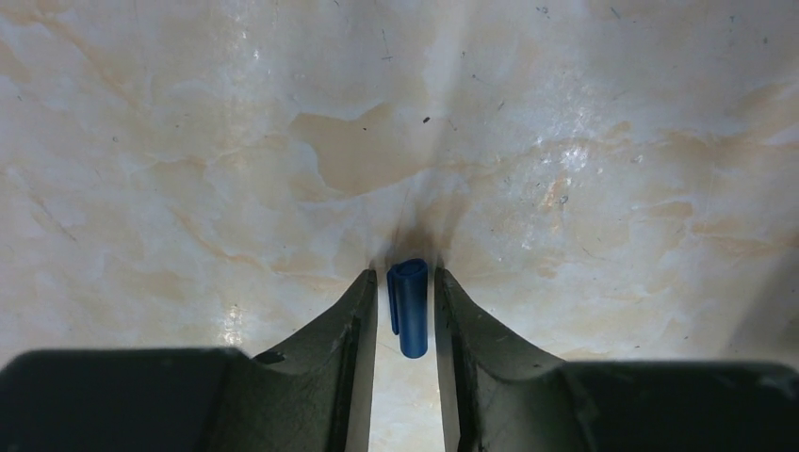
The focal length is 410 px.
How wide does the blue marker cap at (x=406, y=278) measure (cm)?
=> 1.4 centimeters.
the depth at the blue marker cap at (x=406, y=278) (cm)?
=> 14.2 centimeters.
